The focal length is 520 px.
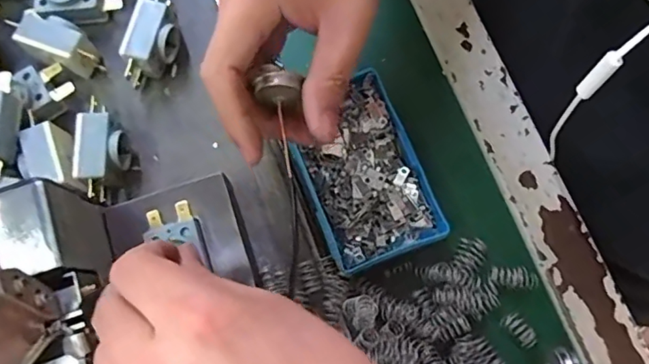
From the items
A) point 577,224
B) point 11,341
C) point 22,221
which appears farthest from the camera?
point 577,224

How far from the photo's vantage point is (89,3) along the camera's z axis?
312 mm

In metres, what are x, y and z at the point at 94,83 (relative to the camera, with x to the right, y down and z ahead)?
(-0.139, -0.060, 0.318)

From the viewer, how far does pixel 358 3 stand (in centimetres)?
23.7

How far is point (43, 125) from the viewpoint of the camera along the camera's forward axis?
11.14 inches

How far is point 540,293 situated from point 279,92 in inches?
7.97

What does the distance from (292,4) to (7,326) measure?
0.563ft

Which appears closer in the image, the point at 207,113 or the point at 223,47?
the point at 223,47

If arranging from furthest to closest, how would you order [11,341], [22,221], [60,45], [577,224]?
[577,224] → [60,45] → [22,221] → [11,341]

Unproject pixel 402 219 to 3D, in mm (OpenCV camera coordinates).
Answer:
(48, 23, 321)

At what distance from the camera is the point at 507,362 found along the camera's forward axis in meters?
0.306

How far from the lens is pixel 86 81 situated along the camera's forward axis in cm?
31.7

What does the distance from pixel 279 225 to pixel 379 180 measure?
71mm

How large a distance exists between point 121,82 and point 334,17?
0.154 m

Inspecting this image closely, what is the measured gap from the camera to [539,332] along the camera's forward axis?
31.2 cm

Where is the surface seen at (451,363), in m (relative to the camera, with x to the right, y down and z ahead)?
(0.073, 0.105, 0.301)

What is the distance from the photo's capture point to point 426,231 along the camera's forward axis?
317 millimetres

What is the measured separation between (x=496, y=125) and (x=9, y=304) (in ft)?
0.949

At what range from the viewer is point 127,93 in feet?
1.042

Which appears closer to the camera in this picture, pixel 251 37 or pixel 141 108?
pixel 251 37

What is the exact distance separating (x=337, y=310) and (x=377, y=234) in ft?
0.189

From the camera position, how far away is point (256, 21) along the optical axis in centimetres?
22.4

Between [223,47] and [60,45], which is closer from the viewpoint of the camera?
[223,47]
